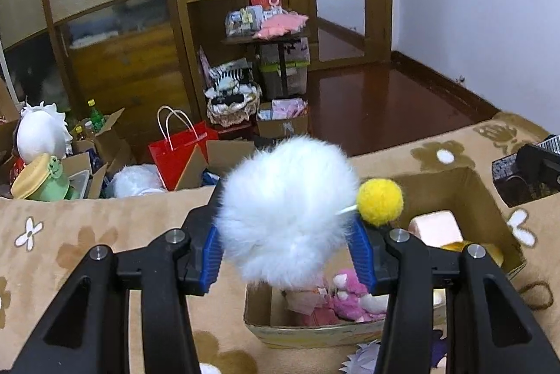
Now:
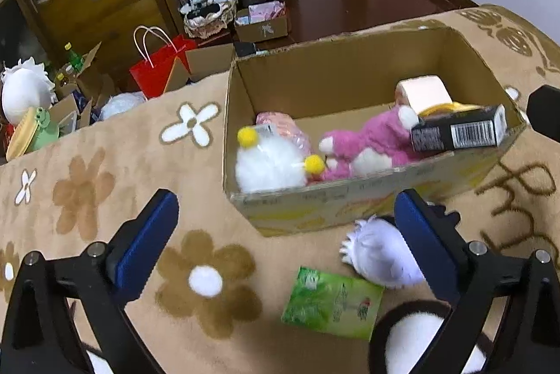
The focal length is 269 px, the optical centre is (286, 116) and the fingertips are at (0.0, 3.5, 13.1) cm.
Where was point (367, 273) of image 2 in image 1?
out of view
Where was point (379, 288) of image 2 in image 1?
out of view
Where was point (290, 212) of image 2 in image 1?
[298, 338]
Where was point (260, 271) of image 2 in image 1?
out of view
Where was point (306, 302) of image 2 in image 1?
out of view
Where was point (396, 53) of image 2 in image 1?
[414, 190]
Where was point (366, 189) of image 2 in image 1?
[371, 328]
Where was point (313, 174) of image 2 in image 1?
[324, 304]
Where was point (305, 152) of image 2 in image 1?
[319, 282]
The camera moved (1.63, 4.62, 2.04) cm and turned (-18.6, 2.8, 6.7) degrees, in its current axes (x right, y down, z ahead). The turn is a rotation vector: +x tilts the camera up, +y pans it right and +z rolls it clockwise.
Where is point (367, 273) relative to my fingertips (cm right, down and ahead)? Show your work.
In image 1: out of view, so can't triangulate
Estimated depth ≈ 17.1 cm
Right of the camera ≈ 6.0 cm
Down from the camera ≈ 11.9 cm
From the fingertips = (right, down, depth) − fingertips = (6.0, 11.9, 17.1) − (0.0, 3.5, 13.1) = (6.0, 8.4, 4.0) cm
Would closing now pinch that exact spot? no
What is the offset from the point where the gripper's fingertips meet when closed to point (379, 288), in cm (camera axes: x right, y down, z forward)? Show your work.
In image 1: out of view, so can't triangulate
Estimated depth ≈ 17.4 cm
Right of the camera ≈ 7.5 cm
Down from the camera ≈ 13.8 cm
From the fingertips = (right, down, depth) − fingertips = (7.5, 13.8, 17.4) − (0.0, 3.5, 13.1) = (7.5, 10.3, 4.3) cm
Would closing now pinch that exact spot? no
